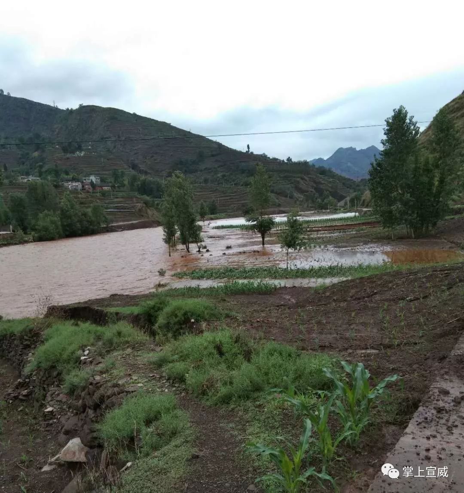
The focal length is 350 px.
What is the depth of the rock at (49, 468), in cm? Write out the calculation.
Edges: (41, 471), (55, 464)
Physical size ~ 24.9 cm
Apparent size = sqrt((55 - 41)**2 + (471 - 464)**2) = 16 px
Distance from the camera = focal length * physical size / apparent size = 350 * 24.9 / 16 = 544.7 cm
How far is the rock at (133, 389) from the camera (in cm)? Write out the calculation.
Edges: (125, 390), (139, 386)
Physical size ~ 23.9 cm
Apparent size = sqrt((139 - 125)**2 + (390 - 386)**2) = 15 px
Distance from the camera = focal length * physical size / apparent size = 350 * 23.9 / 15 = 557.7 cm
